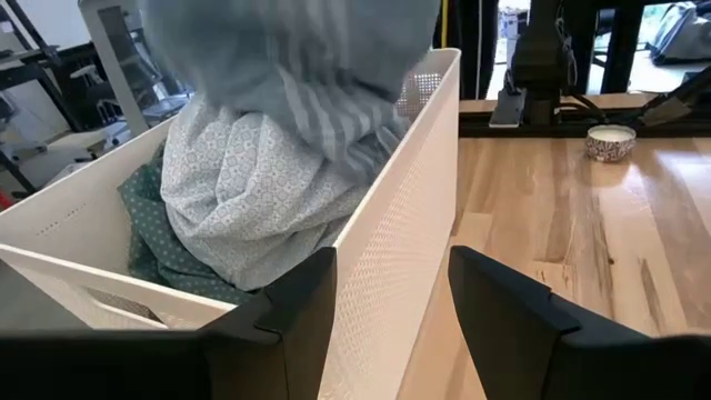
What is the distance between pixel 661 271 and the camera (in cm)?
38.2

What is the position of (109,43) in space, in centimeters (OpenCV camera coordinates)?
(-76.6, -49.3, 109.2)

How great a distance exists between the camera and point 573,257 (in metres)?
0.421

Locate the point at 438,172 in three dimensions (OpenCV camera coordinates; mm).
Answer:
(80, -32, 361)

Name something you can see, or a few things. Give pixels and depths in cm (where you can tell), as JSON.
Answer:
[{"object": "striped shirt", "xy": [300, 67]}, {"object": "tub wall", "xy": [388, 232], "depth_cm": 23.8}]

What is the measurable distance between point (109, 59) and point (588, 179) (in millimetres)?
1333

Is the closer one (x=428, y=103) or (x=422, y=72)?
(x=428, y=103)

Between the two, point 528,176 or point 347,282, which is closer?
point 347,282

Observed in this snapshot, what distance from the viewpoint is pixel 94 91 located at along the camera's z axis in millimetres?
3441

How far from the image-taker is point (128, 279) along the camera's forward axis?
0.182 meters

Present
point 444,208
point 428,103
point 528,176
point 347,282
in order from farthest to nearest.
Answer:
point 528,176, point 444,208, point 428,103, point 347,282

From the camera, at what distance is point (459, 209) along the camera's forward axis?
540mm

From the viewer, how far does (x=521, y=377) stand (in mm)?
67

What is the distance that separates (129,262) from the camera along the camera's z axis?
13.76 inches

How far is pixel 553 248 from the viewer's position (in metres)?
0.439

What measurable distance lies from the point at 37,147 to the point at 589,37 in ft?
13.659

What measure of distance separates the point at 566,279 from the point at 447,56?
286mm

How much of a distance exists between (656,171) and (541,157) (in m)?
0.155
